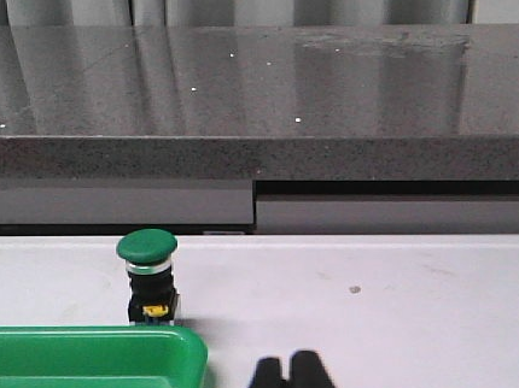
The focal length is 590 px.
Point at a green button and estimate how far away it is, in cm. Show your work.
Location: (147, 245)
Edges: (117, 246), (176, 246)
Size in pixels = 176 − 117 = 59 px
Actual size ≈ 3.7 cm
Distance = focal length × actual size / size in pixels = 590 × 3.7 / 59 = 37.0 cm
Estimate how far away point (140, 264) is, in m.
0.375
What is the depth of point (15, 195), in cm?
54.9
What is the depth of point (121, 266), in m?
0.512
